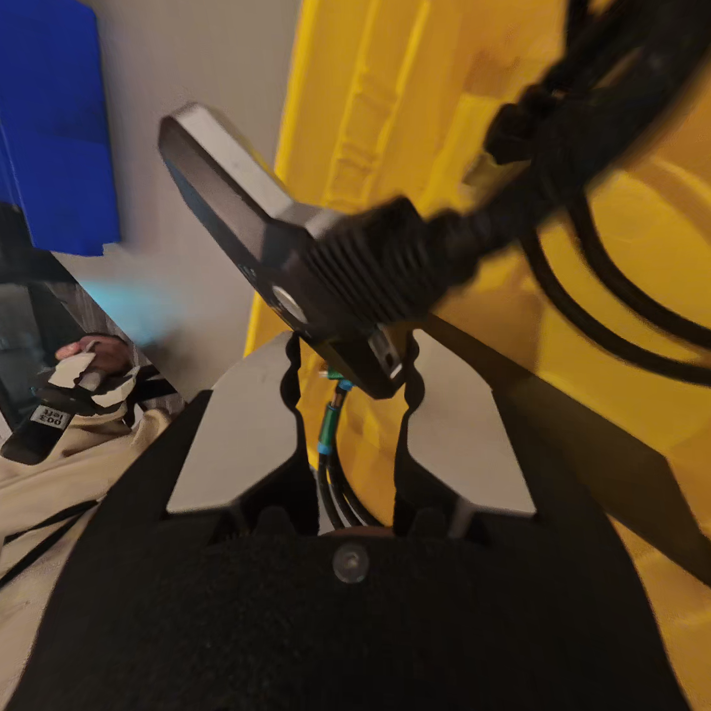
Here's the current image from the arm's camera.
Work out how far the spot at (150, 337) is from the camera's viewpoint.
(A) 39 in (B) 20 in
B

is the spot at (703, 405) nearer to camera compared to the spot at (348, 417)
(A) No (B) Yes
B

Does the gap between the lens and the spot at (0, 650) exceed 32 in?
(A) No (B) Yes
A

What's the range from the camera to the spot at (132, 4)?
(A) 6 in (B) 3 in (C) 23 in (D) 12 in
D

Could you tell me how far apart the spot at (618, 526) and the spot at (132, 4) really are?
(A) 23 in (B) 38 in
A

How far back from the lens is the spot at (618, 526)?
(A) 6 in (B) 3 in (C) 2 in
A

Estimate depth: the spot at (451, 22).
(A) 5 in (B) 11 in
A

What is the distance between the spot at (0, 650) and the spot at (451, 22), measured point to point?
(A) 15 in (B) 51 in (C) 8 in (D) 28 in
D

